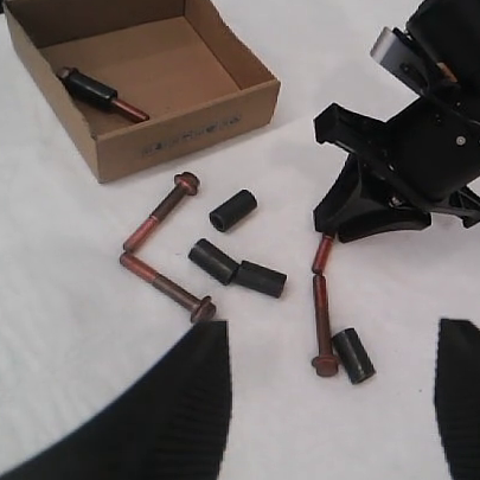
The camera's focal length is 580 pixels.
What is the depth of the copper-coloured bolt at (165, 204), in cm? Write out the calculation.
Actual size ≈ 7.4 cm
Edge pixels: (123, 247), (194, 176)
Size in the image = √((194 − 123)² + (247 − 176)²) = 100 px
Distance = focal length × actual size / size in the image = 580 × 7.4 / 100 = 42.9 cm
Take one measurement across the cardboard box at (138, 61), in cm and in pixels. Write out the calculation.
Actual size ≈ 15.7 cm
Edge pixels: (45, 94), (230, 29)
Size in the image = √((230 − 45)² + (94 − 29)²) = 196 px
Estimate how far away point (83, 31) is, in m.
0.499
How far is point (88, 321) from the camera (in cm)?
37.8
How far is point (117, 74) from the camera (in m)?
0.494
